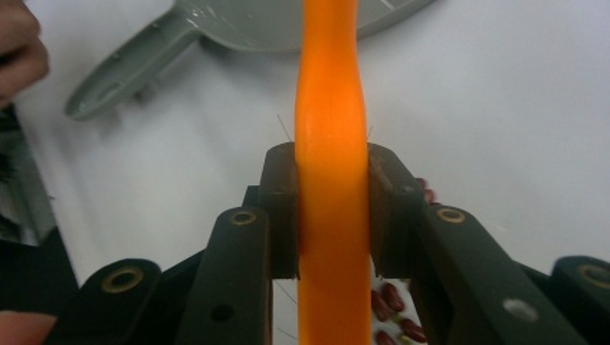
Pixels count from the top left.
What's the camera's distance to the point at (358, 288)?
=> 3.3 inches.
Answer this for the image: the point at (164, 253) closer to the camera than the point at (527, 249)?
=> No.
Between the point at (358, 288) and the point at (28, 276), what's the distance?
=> 10.6 inches.
